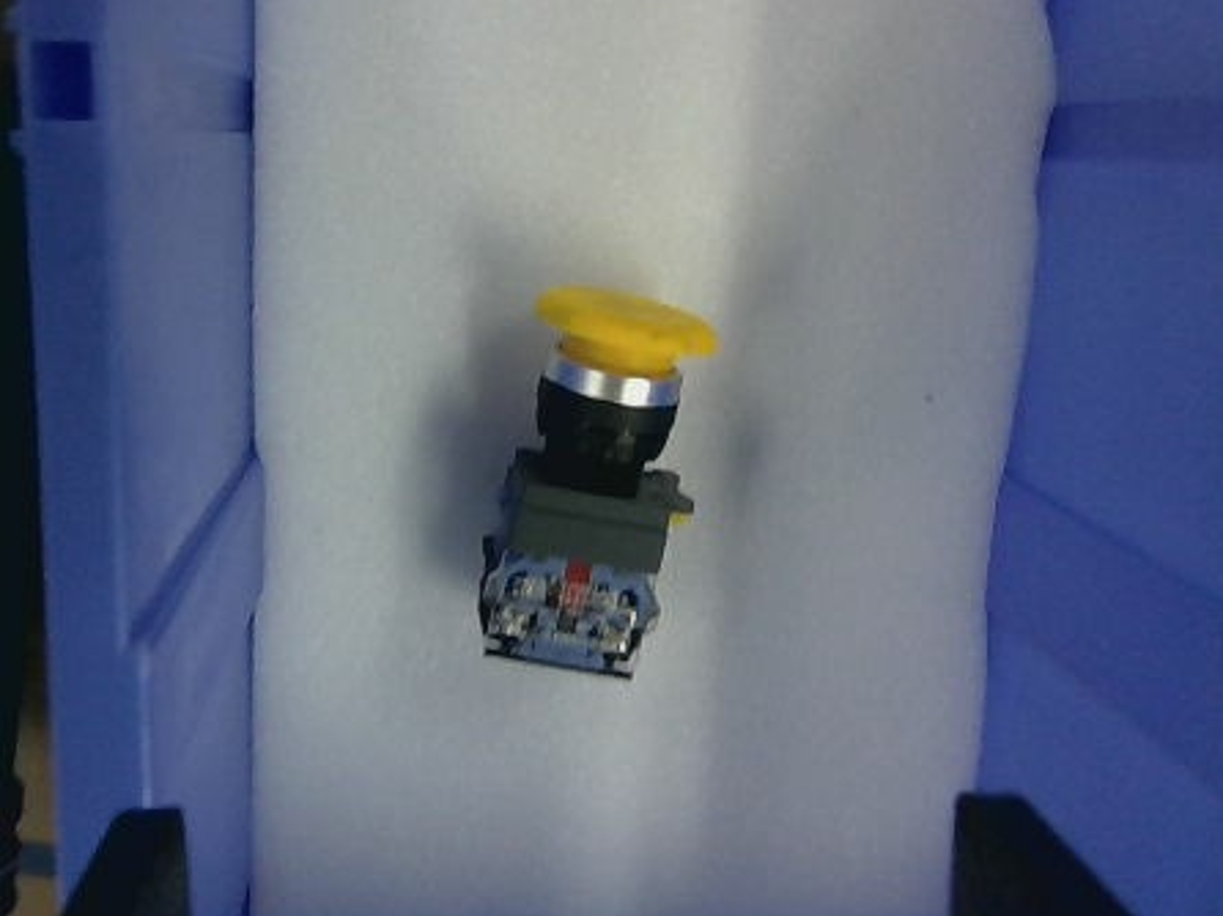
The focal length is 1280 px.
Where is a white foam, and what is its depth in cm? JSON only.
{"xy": [730, 83], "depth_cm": 27.7}
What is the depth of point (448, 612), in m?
0.297
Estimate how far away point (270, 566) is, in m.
0.291
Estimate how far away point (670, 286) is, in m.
0.285
